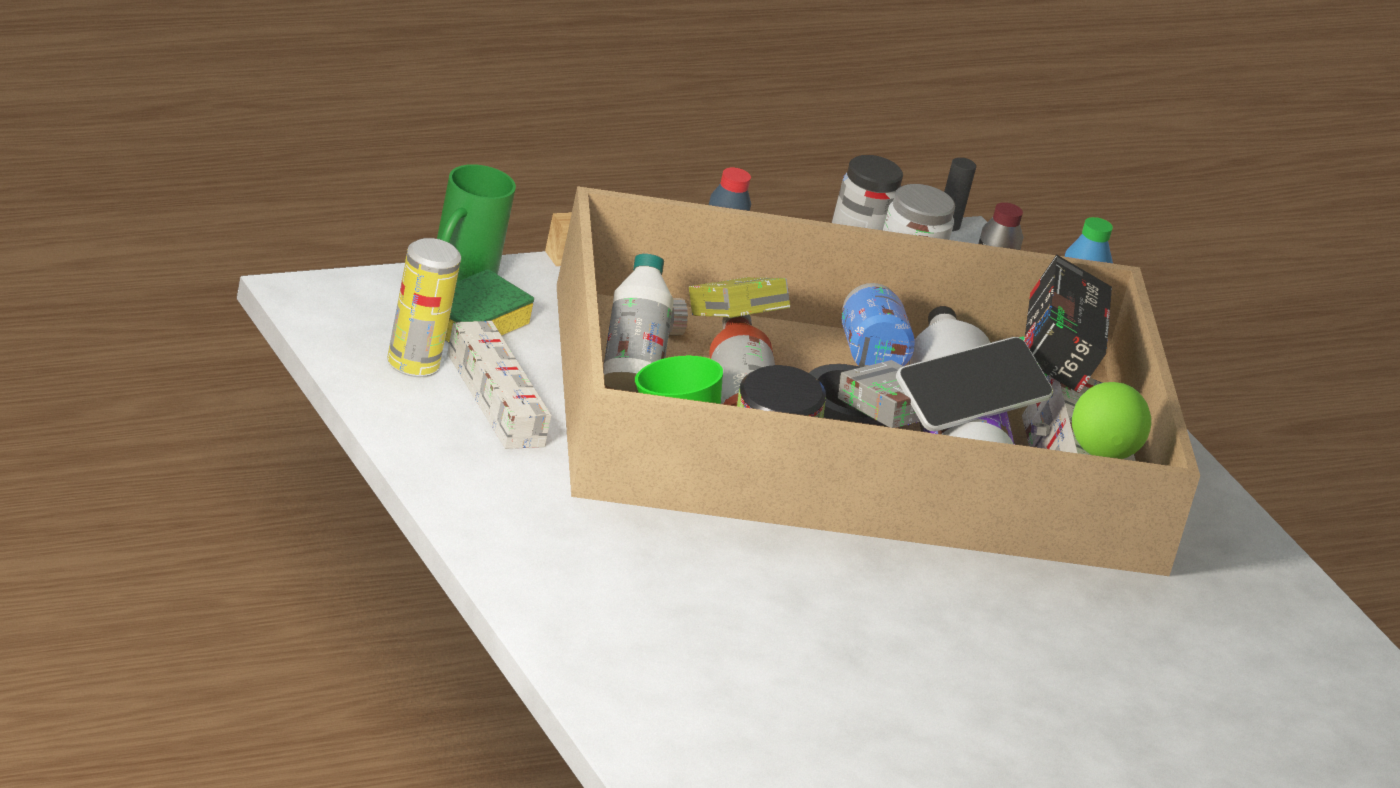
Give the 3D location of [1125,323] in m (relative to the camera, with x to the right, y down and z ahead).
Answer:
(0.445, -0.074, 4.619)

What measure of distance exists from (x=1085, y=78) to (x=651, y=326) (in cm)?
255.4

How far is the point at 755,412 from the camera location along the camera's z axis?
4230 mm

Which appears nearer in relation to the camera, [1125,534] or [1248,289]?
[1125,534]

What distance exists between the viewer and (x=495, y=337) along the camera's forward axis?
14.475 feet

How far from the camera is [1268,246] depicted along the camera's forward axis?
6487 mm

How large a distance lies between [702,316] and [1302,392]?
1748mm

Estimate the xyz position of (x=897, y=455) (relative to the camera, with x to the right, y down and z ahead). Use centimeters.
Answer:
(19.0, 5.9, 426.1)

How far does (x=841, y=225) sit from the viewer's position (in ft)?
15.033

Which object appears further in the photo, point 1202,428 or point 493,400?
point 1202,428

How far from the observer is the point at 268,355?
5677mm

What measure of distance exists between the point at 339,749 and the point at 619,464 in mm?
882

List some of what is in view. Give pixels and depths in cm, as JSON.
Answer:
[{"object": "box", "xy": [739, 297], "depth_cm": 443.9}]

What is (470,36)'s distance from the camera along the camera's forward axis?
654.7 cm

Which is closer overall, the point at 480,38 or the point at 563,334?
the point at 563,334

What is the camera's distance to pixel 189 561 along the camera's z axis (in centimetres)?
524.9

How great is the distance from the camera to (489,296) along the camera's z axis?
4490 mm

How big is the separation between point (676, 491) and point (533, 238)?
184.2 centimetres
